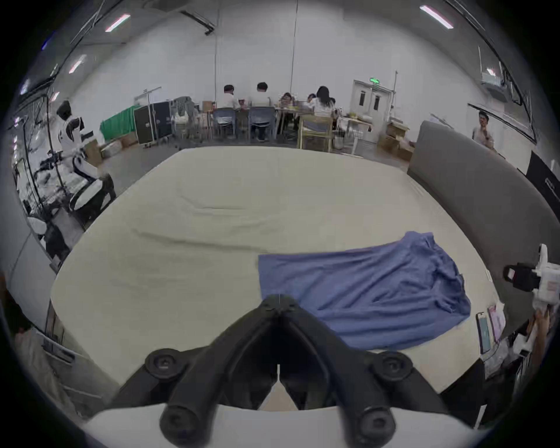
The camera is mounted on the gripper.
Between the point at (180, 109) and the point at (347, 148), what's closest to the camera?

The point at (180, 109)

Estimate the camera's range to the point at (283, 91).

4405 millimetres

What is the true 3D distance from the point at (283, 91) to the point at (180, 109)?

3635 millimetres

